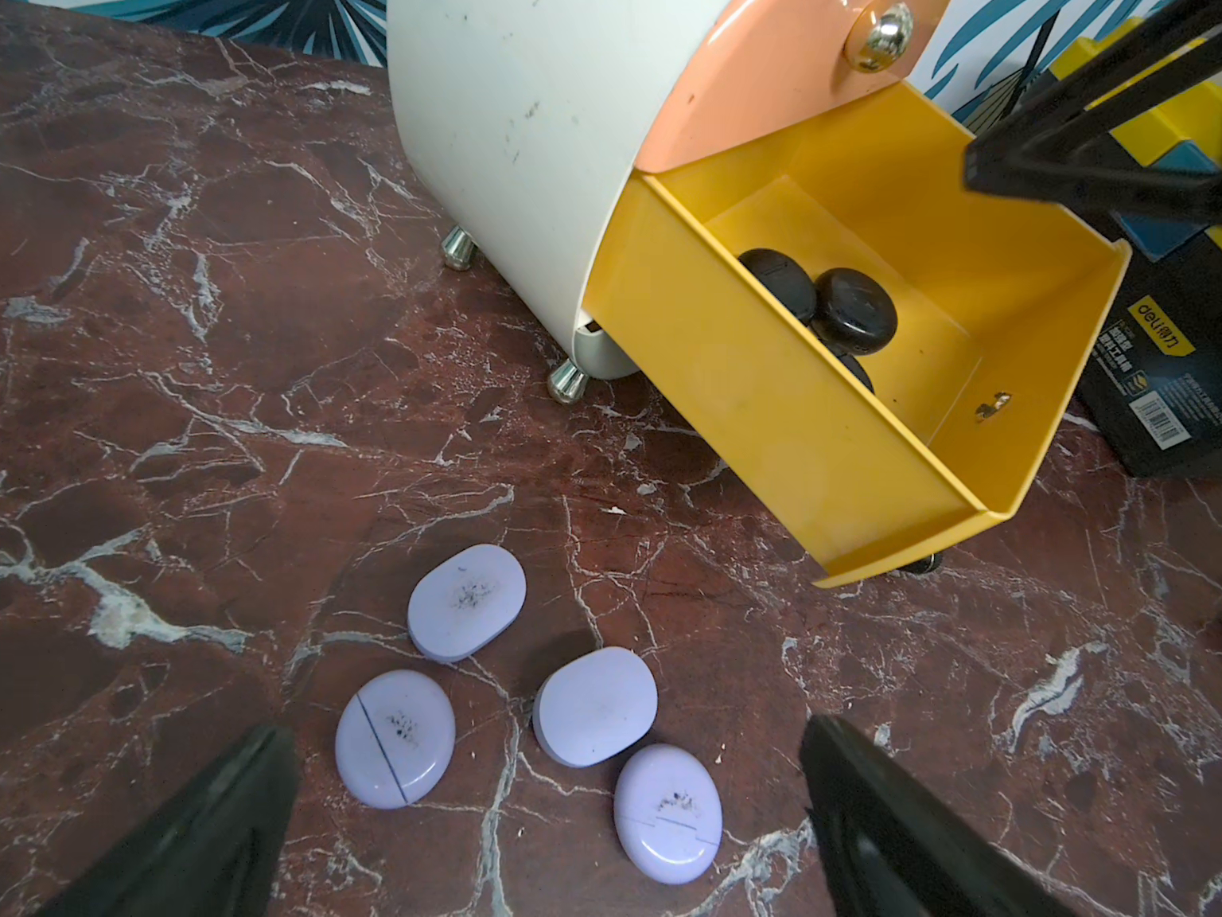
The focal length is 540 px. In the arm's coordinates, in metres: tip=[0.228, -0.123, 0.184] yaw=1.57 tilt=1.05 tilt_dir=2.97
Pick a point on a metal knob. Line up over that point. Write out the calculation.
Metal knob: at (879, 36)
Going straight down, the gripper lands at: (445, 771)
Offset right in the picture: about 0.120 m
Offset up in the picture: about 0.220 m
Picture right, in the arm's axes = (cos(yaw), sin(yaw)) = (cos(1.57), sin(1.57)) = (0.001, 1.000)
Picture up, in the arm's axes = (-sin(yaw), cos(yaw)) = (-1.000, 0.001)
Move = offset right * picture right + offset up * picture up = 0.120 * (0.001, 1.000) + 0.220 * (-1.000, 0.001) = (-0.220, 0.120) m
Goal = tip + move = (0.228, -0.123) + (-0.220, 0.120) = (0.008, -0.003) m
Distance to move = sqrt((-0.220)^2 + 0.120^2) = 0.251 m
Lined up to begin with (within 0.02 m)? 0.251 >= 0.02, so no
